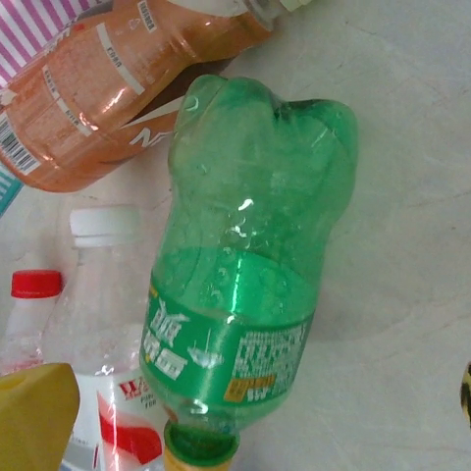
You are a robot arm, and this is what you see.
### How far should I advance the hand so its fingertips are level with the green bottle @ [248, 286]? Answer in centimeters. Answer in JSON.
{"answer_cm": 2.8}

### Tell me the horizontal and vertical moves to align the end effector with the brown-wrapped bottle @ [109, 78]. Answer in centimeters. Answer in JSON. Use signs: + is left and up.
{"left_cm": 6.0, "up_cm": 6.2}

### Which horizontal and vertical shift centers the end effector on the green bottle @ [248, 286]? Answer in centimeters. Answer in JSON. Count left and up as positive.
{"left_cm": 0.6, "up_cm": 0.9}

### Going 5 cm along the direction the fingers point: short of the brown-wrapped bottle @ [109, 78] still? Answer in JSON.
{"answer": true}

